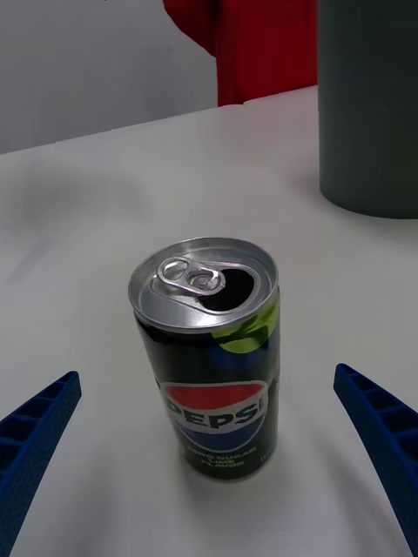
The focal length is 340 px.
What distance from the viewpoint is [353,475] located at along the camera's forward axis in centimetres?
15.3

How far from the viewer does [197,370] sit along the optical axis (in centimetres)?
10.9

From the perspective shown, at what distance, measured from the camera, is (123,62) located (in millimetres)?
1058

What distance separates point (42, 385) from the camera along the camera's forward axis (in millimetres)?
210

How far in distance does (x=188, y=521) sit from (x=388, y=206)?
0.315 meters

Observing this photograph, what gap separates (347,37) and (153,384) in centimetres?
30.8

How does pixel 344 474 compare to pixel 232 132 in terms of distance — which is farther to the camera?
pixel 232 132

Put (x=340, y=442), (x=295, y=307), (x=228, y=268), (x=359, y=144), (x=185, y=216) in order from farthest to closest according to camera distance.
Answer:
(x=185, y=216) → (x=359, y=144) → (x=295, y=307) → (x=340, y=442) → (x=228, y=268)

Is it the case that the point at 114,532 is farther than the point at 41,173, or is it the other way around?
the point at 41,173

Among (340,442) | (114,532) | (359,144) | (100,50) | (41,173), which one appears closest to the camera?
(114,532)

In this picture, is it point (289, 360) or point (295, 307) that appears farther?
point (295, 307)

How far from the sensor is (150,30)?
103.9 centimetres

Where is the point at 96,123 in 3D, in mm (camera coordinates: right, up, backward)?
(-363, 526, -1129)

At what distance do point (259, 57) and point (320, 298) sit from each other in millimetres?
769

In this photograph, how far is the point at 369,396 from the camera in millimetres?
119

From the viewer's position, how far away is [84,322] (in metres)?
0.255

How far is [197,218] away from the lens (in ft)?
1.248

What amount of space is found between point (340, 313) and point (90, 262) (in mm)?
224

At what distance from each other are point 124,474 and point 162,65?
1224 millimetres

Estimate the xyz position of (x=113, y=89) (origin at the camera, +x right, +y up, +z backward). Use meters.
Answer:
(-0.295, 0.618, -1.090)

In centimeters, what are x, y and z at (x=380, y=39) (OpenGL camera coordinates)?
(13.5, 18.6, -26.0)

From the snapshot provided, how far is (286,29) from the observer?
2.563 feet

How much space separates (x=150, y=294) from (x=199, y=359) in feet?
0.088
